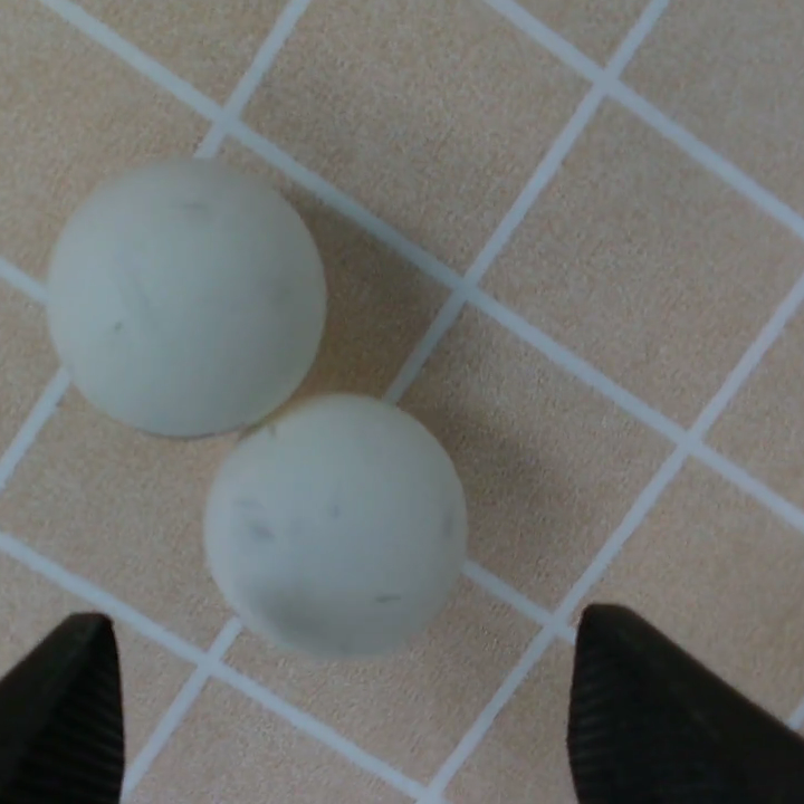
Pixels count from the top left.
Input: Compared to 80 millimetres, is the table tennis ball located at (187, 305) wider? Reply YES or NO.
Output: NO
